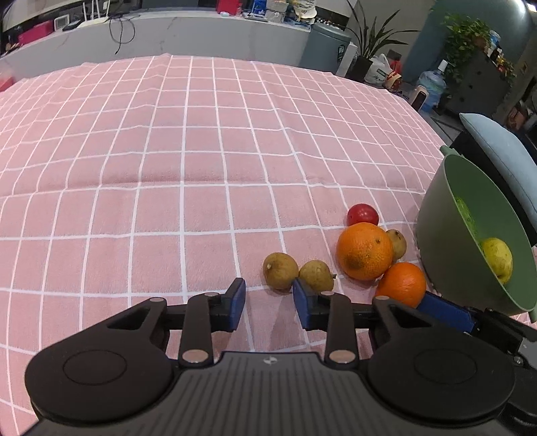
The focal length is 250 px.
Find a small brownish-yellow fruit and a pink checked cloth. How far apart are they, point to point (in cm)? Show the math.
Small brownish-yellow fruit: at (280, 268), depth ≈ 16.7 cm
Pink checked cloth: at (148, 177), depth ≈ 20.7 cm
Gap across the image ≈ 13.9 cm
Depth gap = 20.7 - 16.7 = 4.0 cm
Straight-line distance = √(gap across the image² + depth gap²) = √(13.9² + 4.0²) = 14.5 cm
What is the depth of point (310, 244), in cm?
20.8
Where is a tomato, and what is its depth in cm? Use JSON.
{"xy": [362, 212], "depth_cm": 21.5}
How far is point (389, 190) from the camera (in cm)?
27.9
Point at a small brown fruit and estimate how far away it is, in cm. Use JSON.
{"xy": [398, 239], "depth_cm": 20.6}
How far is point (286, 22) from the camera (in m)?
1.26
